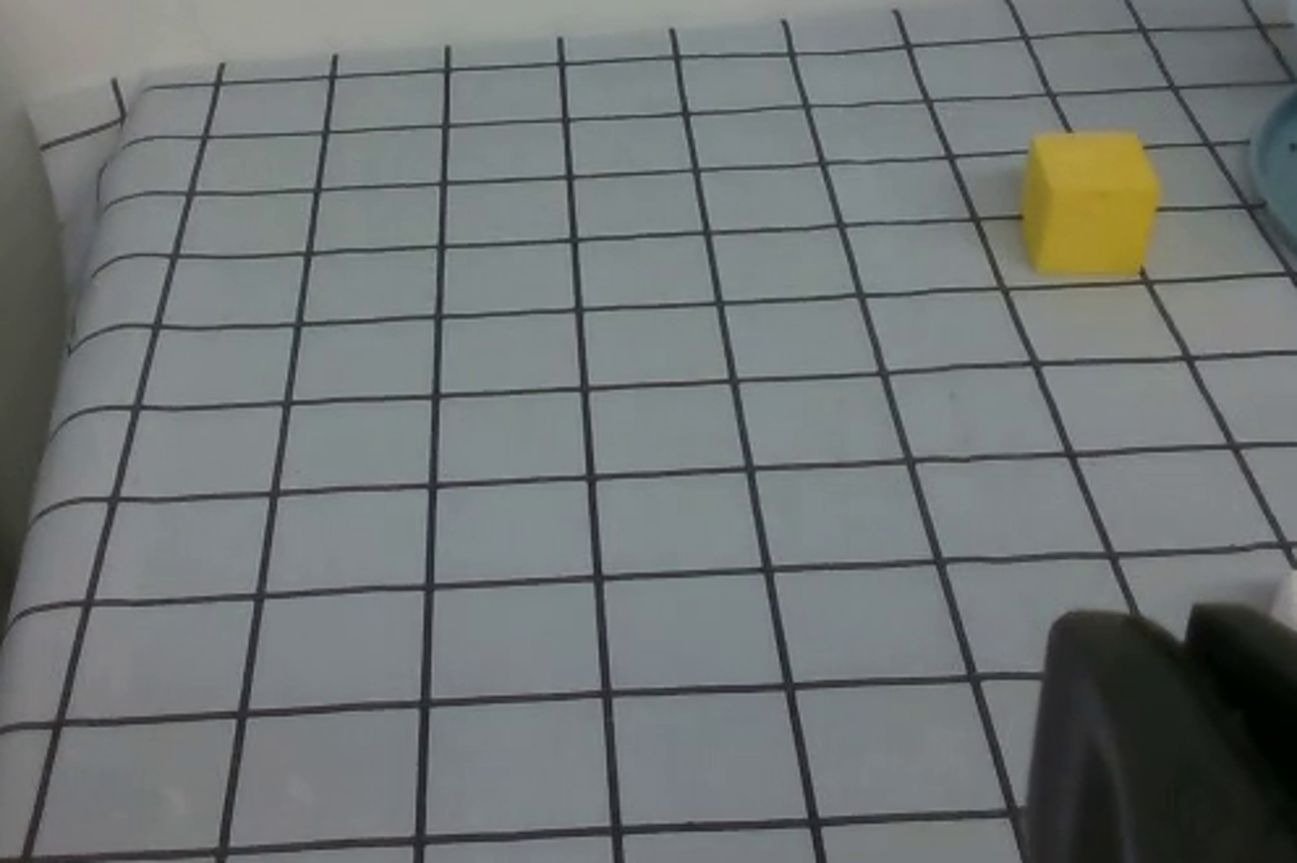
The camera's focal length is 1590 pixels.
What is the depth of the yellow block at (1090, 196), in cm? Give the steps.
Physical size ≈ 5.0 cm
Edge pixels: (1090, 134), (1090, 273)
Size in the image = 273 - 134 = 139 px
Distance from the camera = focal length · physical size / size in the image = 1590 · 5.0 / 139 = 57.2 cm
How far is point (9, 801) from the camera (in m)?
0.429
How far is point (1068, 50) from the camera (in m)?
0.708
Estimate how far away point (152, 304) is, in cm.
59.5
